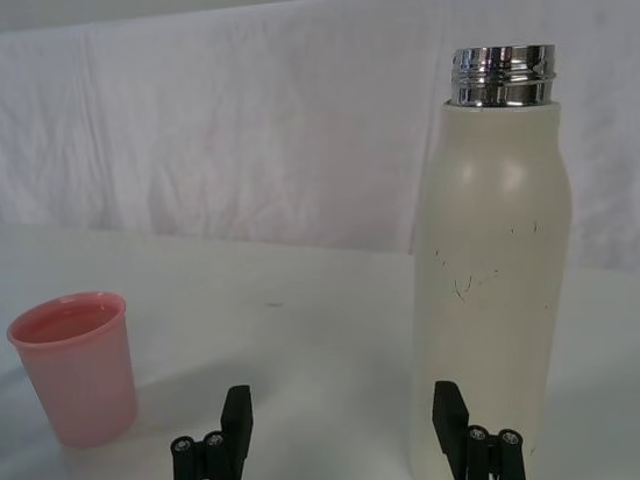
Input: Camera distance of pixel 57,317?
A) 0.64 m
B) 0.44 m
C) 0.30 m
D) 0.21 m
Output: C
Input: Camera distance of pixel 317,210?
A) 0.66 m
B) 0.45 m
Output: A
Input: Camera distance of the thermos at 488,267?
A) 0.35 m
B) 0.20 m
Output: B
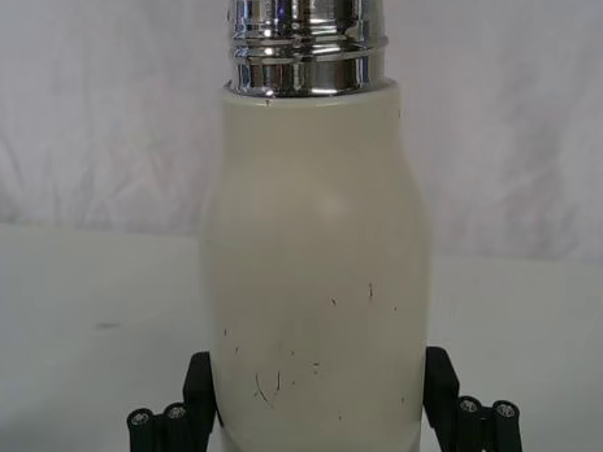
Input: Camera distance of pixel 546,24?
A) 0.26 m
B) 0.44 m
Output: B
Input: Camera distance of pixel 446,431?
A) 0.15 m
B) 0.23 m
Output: A
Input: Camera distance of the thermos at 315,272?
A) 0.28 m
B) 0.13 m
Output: B
